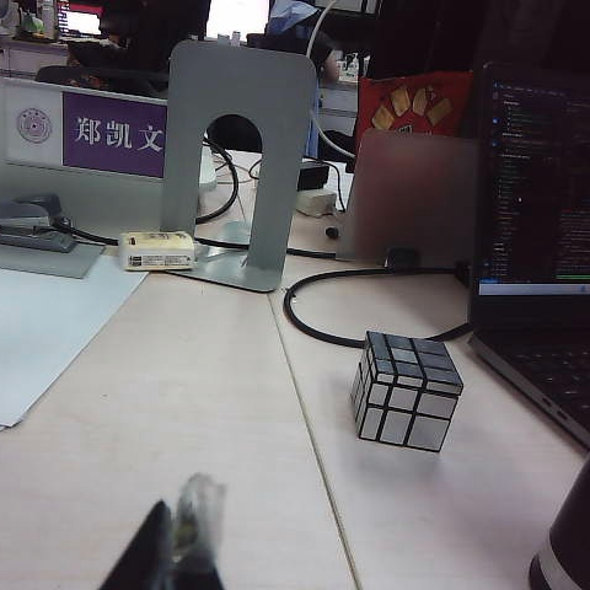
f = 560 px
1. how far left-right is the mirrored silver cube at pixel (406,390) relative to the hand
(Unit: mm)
right 126
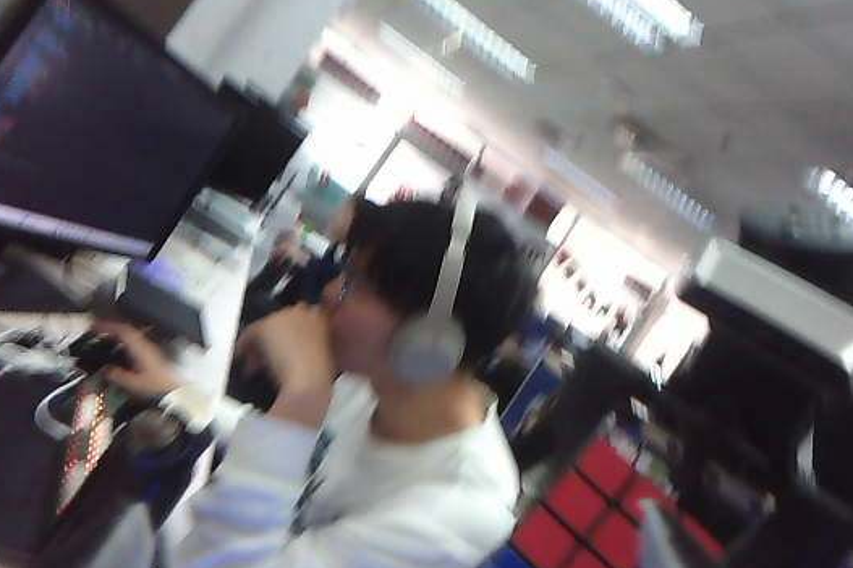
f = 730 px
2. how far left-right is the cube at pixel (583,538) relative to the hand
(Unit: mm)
right 53
